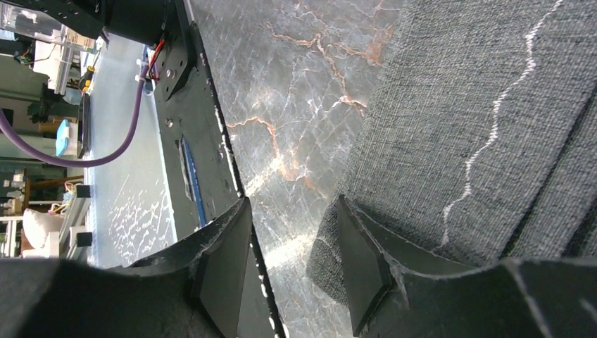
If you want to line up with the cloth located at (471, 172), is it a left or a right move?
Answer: Right
